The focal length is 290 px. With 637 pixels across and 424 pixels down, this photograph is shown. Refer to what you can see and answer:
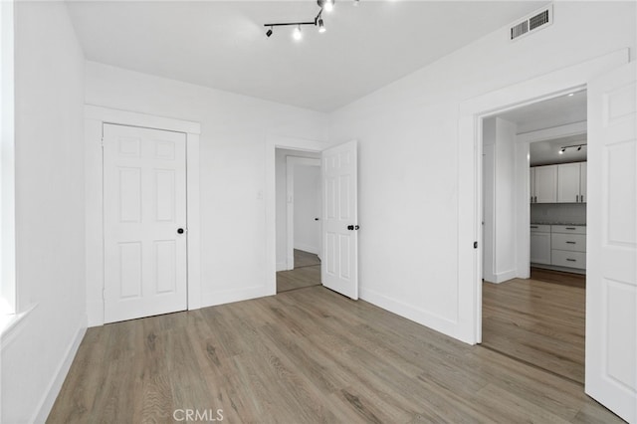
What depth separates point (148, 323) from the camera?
3.03 meters

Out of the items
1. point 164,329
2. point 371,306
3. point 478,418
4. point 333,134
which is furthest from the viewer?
point 333,134

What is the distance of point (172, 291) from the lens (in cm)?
336

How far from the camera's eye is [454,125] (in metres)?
2.74

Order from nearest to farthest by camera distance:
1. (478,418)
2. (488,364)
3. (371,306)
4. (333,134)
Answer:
1. (478,418)
2. (488,364)
3. (371,306)
4. (333,134)

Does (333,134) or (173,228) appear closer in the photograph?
(173,228)

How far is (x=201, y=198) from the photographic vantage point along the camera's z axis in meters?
3.52

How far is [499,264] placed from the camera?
4.70 meters

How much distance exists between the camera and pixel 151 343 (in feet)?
8.48

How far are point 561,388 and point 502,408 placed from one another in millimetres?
546

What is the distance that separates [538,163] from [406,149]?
17.7ft

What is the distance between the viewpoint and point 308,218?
7.91m

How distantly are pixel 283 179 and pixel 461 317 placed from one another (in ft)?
13.0

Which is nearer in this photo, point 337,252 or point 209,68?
point 209,68

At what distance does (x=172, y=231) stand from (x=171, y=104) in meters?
1.48

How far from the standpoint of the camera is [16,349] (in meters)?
1.31

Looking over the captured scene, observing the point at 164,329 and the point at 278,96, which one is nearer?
the point at 164,329

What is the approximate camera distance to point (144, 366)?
87.2 inches

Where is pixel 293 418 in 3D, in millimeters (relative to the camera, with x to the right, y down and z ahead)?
(-148, 1203, 1677)

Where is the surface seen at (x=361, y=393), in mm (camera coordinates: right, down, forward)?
(286, 1198, 1898)

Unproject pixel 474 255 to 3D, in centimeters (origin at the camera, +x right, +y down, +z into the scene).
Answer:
(139, 39, 257)

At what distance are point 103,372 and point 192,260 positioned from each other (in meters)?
1.45

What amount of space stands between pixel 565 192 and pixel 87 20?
25.1 ft
